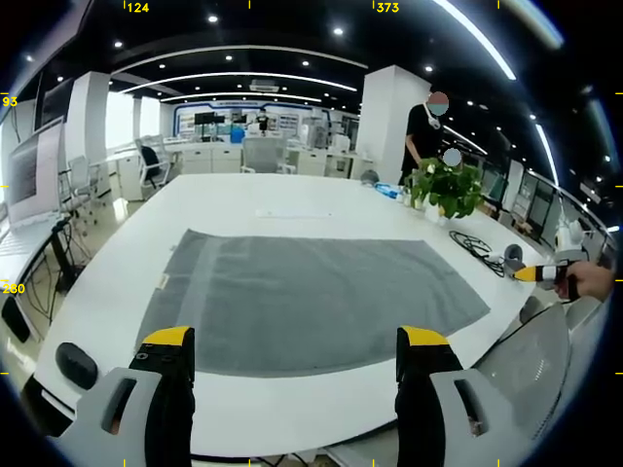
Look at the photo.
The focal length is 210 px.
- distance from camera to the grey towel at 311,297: 35 centimetres
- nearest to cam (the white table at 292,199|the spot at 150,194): The white table at 292,199
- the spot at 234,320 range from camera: 28 centimetres
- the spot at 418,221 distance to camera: 77 centimetres
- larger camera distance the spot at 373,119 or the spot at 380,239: The spot at 373,119
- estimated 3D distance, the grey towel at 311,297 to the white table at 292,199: 50 centimetres
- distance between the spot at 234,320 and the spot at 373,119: 401 centimetres
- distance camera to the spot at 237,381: 20 centimetres
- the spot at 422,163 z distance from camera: 80 centimetres
